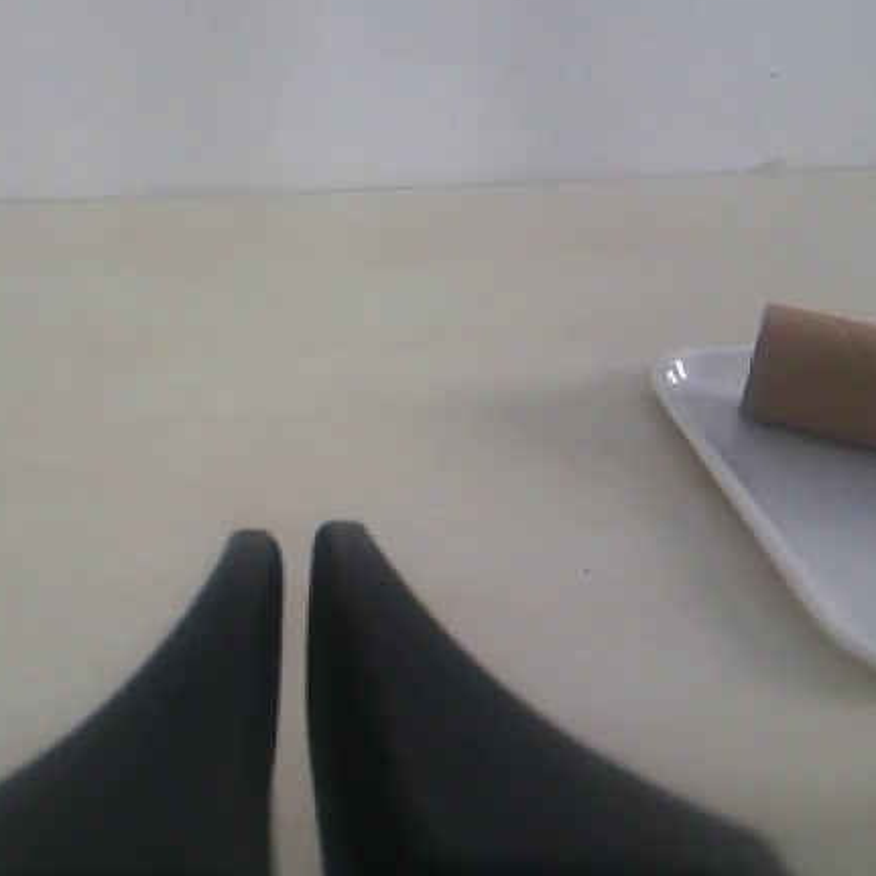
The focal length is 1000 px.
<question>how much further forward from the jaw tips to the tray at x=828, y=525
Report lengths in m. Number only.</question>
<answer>0.242</answer>
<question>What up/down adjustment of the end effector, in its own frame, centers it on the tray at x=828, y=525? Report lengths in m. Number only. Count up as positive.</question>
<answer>-0.117</answer>
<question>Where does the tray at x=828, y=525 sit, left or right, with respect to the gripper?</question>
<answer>right</answer>
